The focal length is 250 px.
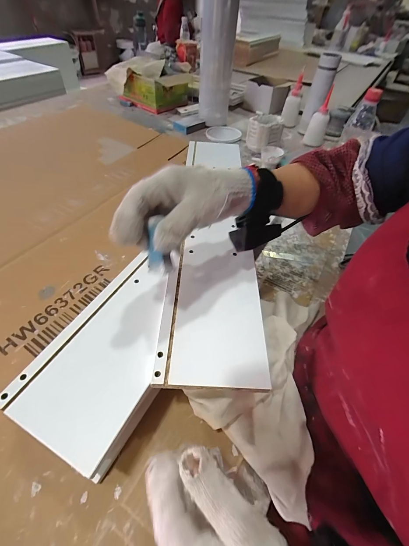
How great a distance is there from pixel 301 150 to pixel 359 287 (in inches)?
32.20

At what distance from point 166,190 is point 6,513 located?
1.162 ft

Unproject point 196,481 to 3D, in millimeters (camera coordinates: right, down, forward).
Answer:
(-6, 151, 180)

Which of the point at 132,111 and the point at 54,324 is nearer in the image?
the point at 54,324

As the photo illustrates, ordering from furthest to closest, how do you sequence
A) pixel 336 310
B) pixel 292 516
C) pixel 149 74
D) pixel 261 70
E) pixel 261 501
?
pixel 261 70 > pixel 149 74 > pixel 261 501 > pixel 292 516 > pixel 336 310

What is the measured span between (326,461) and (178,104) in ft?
3.940

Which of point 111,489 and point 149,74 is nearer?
point 111,489

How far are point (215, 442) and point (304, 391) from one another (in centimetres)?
12.2

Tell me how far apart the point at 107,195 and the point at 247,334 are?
18.86 inches

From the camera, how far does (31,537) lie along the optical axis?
238mm

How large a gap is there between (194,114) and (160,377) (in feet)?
3.338

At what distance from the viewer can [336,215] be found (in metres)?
0.321

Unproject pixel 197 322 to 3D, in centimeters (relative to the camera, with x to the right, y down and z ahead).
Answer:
(-0.8, 5.8, 28.9)

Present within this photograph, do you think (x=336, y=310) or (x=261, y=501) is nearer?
(x=336, y=310)

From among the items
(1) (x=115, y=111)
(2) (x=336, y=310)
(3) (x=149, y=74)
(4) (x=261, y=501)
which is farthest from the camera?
(1) (x=115, y=111)

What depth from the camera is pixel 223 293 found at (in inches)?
12.44

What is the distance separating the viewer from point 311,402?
0.289 m

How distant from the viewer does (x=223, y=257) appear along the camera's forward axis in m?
0.356

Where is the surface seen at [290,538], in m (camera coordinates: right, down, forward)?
(0.079, 0.244, 0.228)

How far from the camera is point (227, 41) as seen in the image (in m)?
0.751

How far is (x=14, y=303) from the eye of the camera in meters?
0.396

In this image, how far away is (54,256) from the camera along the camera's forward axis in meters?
0.465

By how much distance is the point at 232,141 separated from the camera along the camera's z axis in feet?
2.776
